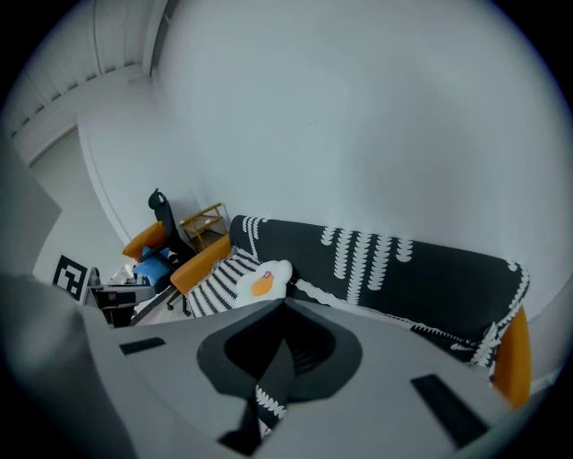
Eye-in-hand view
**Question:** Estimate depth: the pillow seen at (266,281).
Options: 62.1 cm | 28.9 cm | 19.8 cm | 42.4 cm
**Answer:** 62.1 cm

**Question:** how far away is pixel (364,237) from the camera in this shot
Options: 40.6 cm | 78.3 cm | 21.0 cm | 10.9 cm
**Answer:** 40.6 cm

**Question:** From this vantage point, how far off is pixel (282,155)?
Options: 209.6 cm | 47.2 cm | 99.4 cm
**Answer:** 47.2 cm

